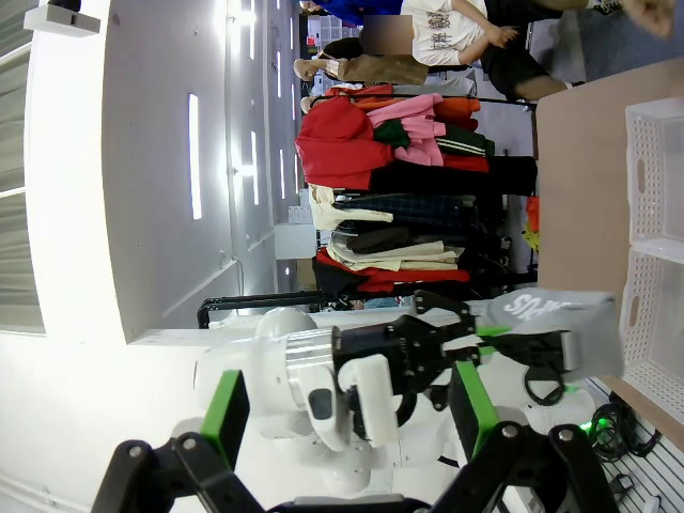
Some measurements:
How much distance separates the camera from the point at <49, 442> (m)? Approximately 2.046 m
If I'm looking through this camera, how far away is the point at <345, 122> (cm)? Approximately 165.9 cm
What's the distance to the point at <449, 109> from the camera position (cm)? Approximately 174.6 cm
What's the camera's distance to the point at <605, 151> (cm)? Approximately 60.0 cm
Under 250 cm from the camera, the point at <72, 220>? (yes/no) Yes
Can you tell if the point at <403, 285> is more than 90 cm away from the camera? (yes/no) Yes
